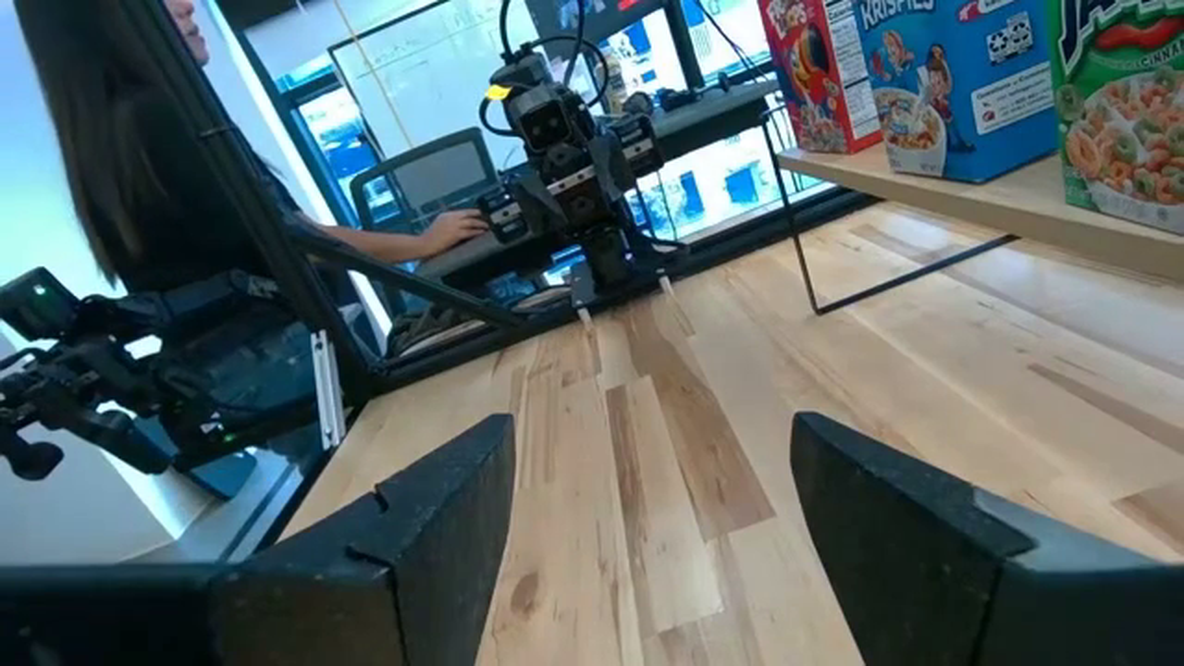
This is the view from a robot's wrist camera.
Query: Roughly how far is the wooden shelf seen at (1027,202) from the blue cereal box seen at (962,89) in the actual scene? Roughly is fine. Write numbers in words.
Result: Fifty-five millimetres
